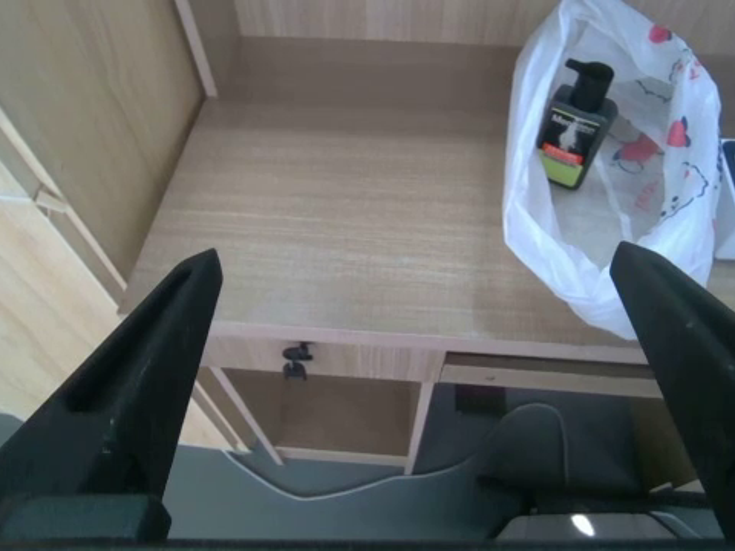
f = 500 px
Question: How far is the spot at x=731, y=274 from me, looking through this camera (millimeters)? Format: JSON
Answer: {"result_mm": 490}

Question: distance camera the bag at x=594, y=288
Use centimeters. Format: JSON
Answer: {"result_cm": 38.0}

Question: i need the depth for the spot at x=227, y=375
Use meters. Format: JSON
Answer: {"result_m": 0.654}

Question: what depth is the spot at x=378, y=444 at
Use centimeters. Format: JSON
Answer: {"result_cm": 95.1}

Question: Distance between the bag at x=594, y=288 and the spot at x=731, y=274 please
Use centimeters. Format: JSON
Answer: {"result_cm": 21.1}

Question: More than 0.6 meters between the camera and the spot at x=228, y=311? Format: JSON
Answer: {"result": false}

